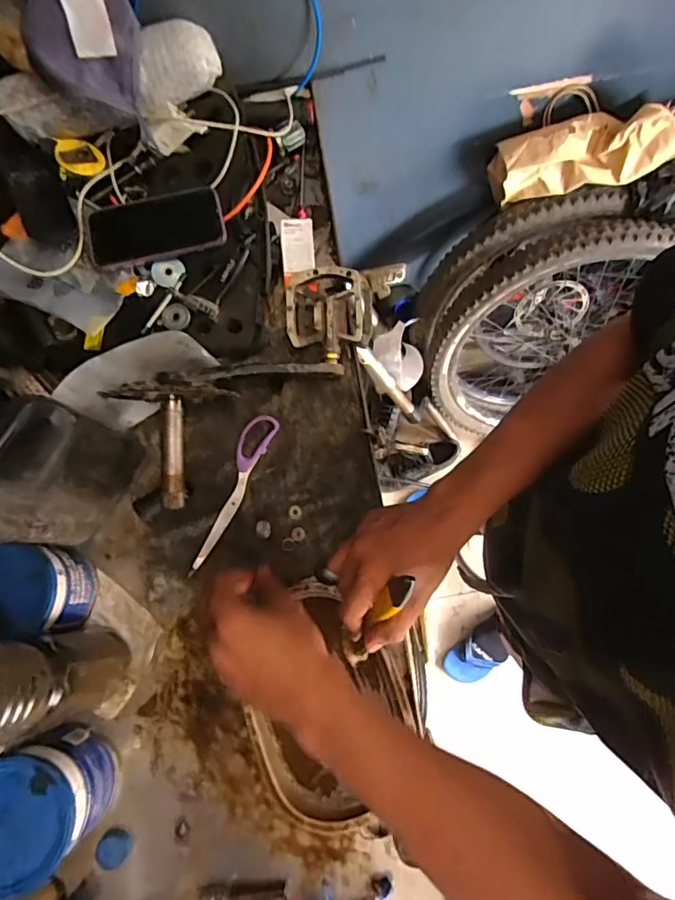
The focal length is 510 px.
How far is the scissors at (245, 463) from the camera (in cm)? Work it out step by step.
Opposite edges: (269, 415), (189, 575)
Physical span across the view: about 20.6 cm
Span in the image = sqrt((269 - 189)^2 + (575 - 415)^2) = 179 px
Depth = focal length * physical span / span in the image = 510 * 20.6 / 179 = 58.7 cm
